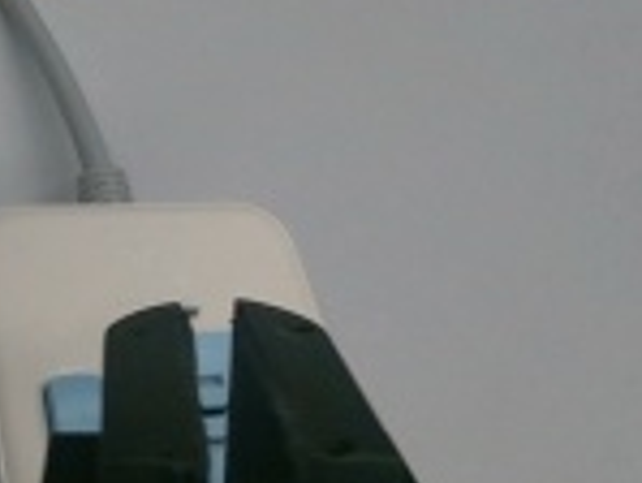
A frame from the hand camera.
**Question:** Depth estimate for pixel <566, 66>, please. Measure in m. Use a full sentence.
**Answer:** Pixel <566, 66> lies at roughly 0.337 metres from the camera.

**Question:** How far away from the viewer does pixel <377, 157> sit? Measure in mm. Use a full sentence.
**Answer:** Looking through the camera, pixel <377, 157> is about 276 millimetres away.

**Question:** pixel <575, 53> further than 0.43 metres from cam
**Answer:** no

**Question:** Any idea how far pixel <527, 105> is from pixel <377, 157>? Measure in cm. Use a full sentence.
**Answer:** Measured point to point, pixel <527, 105> and pixel <377, 157> are 6.5 centimetres apart.

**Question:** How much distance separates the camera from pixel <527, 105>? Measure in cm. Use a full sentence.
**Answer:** From the lens, pixel <527, 105> is about 31.6 centimetres away.

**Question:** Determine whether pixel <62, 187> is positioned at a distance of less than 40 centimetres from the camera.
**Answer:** yes

